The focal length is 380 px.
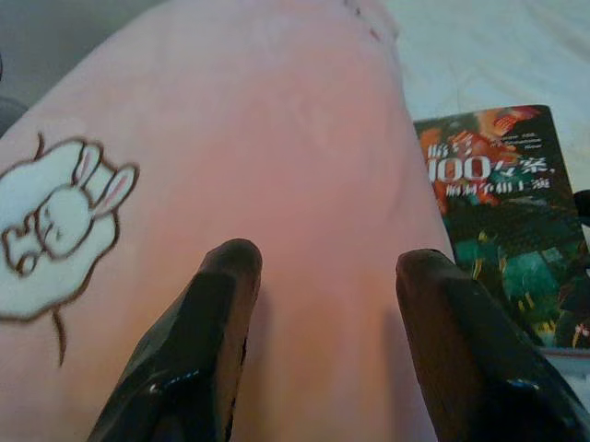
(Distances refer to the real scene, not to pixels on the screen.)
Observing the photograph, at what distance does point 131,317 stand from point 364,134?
0.398ft

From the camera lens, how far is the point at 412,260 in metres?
0.096

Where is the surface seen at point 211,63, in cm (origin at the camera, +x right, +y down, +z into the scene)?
(-4.6, -8.2, 19.6)

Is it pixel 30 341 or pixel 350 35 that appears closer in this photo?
pixel 30 341

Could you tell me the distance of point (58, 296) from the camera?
0.134 m

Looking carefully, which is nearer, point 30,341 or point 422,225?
point 30,341

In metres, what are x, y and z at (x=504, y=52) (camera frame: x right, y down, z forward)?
(0.217, -0.179, 0.397)

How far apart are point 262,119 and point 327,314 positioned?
9.2cm

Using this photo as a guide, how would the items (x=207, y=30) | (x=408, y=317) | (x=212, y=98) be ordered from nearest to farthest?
(x=408, y=317) < (x=212, y=98) < (x=207, y=30)

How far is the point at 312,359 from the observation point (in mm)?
123

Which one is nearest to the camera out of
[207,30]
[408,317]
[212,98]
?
[408,317]

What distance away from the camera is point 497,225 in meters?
0.249

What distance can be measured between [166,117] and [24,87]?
182 millimetres

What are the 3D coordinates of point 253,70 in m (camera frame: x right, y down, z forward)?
(-0.024, -0.077, 0.192)

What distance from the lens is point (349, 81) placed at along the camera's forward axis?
192 millimetres

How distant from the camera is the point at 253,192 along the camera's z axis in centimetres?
14.9

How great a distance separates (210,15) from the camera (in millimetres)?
232

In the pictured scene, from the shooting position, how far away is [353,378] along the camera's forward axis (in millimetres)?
124

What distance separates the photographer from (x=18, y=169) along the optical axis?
0.523ft

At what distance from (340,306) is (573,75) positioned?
368 mm

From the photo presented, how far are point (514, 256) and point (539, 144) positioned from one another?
108 millimetres

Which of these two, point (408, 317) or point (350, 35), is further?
point (350, 35)

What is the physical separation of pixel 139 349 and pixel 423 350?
5.9 centimetres
